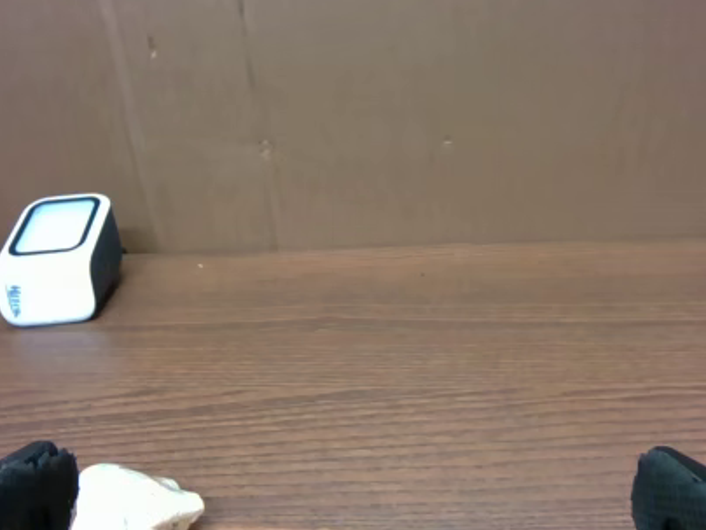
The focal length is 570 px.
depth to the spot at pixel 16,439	39 cm
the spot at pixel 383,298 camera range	52 cm
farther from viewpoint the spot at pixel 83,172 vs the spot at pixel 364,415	The spot at pixel 83,172
